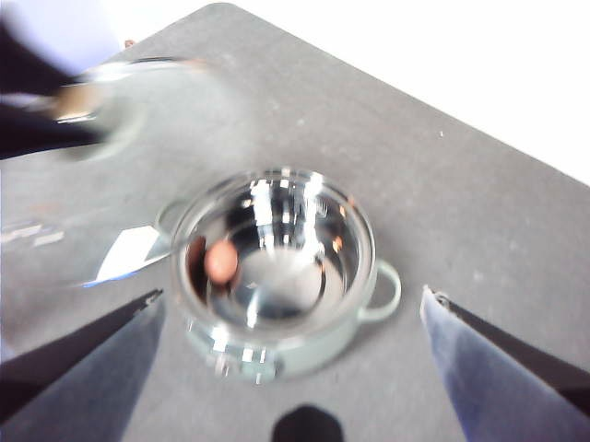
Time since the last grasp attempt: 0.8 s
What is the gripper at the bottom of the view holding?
Its fingers are open and it is holding nothing.
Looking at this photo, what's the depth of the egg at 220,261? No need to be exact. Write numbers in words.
fifty-two centimetres
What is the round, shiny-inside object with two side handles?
A cooking pot
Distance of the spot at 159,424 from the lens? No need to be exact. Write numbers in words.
forty-nine centimetres
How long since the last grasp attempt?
0.8 s
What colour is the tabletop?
Grey
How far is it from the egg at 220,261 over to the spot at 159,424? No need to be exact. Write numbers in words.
twenty centimetres
